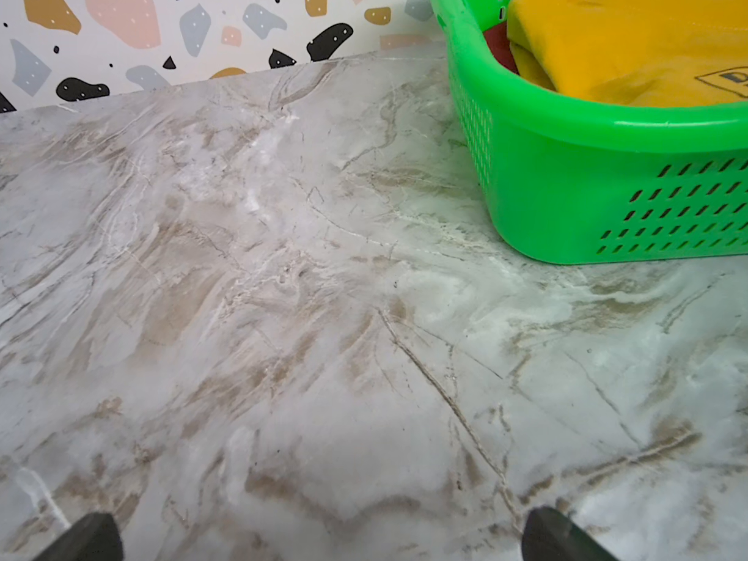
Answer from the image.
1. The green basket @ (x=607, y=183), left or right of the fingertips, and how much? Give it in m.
Right 0.113m
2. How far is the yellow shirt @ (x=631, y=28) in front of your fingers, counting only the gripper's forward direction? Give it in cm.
About 22.4cm
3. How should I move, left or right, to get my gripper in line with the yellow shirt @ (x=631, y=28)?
Right
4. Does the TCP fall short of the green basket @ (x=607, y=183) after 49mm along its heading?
Yes
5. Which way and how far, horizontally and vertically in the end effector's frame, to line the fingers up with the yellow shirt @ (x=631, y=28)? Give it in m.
Right 0.183m and up 0.110m
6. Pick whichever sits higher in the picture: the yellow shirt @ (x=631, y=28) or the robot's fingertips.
The yellow shirt @ (x=631, y=28)
